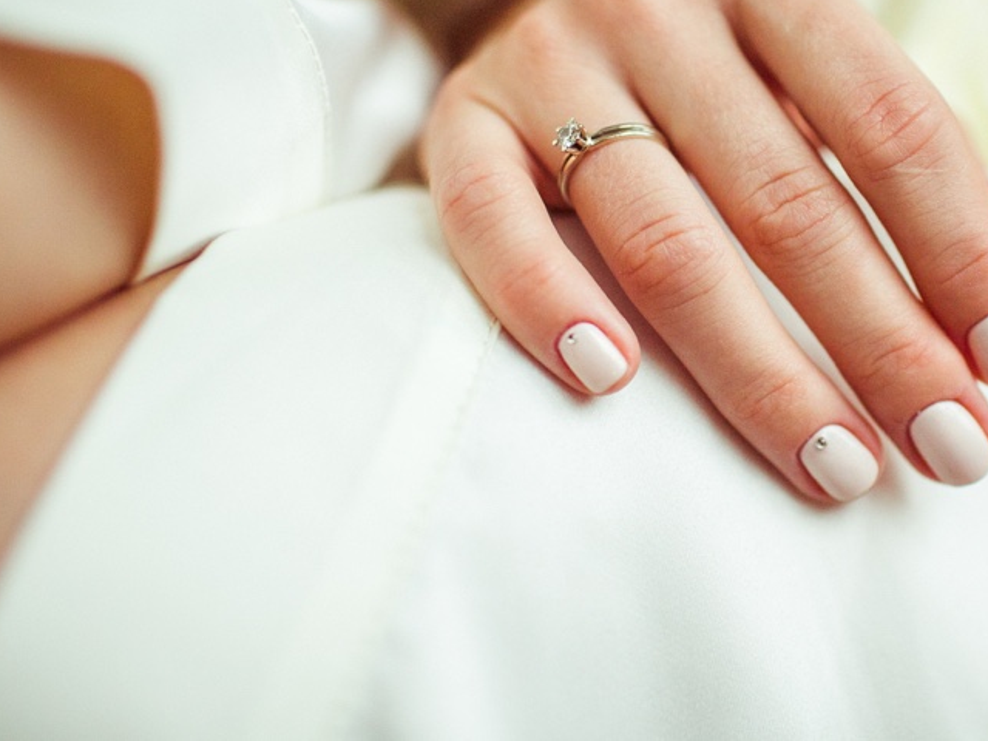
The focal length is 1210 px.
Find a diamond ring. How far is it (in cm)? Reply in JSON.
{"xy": [587, 142], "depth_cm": 21.6}
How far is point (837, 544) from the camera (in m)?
0.203
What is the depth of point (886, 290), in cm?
21.1
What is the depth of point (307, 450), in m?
0.175
